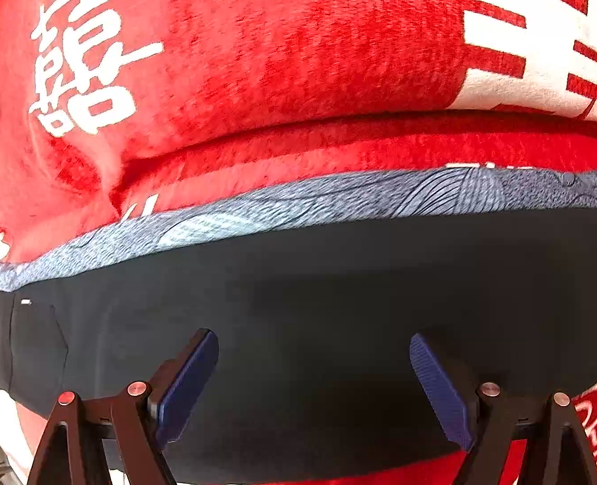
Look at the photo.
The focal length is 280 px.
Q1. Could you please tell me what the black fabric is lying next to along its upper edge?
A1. The black fabric lies next to a grey-blue patterned strip of cloth.

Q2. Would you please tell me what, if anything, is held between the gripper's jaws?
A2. The gripper's jaws are open and nothing is held between them.

Q3. Which would the camera see as farther away: the spot at (398, 334) or the spot at (122, 354)? Answer in a sentence.
A3. The spot at (122, 354) is the farther one.

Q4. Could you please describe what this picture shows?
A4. A gripper with two dark jaws is held over a large piece of black fabric, with a grey-blue patterned strip and red cloth bearing white designs around it.

Q5. How far apart, point to point, are the pants at pixel (311, 274) and the spot at (230, 167)? Tell me briefly.
A5. About 3.9 in.

Q6. the depth at the pants at pixel (311, 274)? Tell me briefly.
A6. Looks like 5.8 in.

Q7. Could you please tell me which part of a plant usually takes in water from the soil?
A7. The roots

